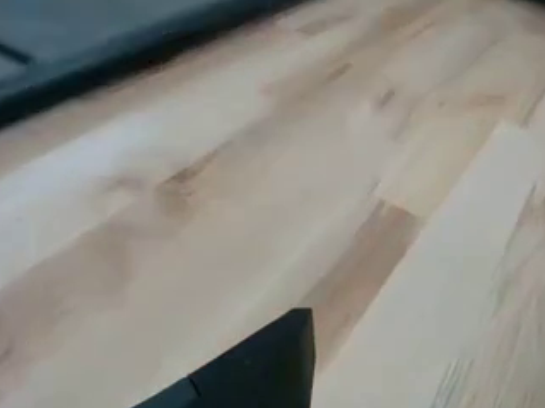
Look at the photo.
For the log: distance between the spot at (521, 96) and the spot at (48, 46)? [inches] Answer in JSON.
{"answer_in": 86.6}
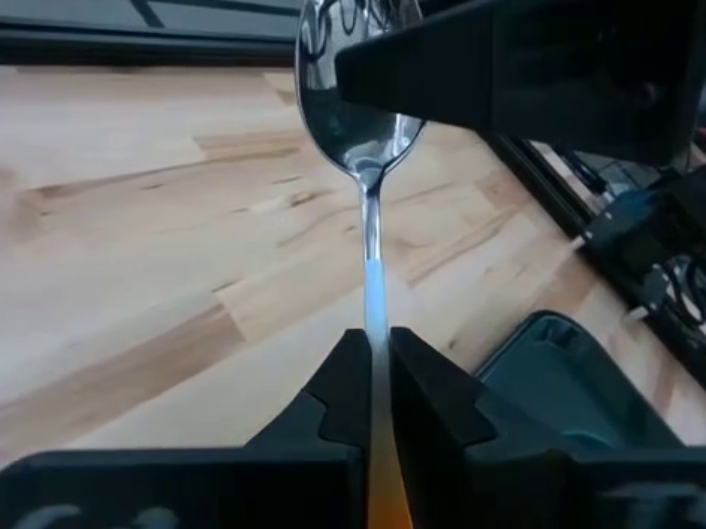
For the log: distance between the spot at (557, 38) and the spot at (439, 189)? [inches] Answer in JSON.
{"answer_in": 15.5}
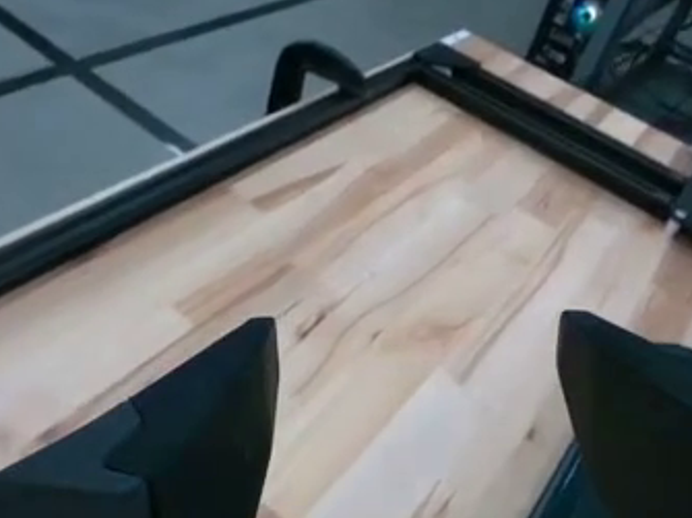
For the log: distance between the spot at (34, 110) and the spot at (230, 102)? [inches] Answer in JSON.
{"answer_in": 23.1}
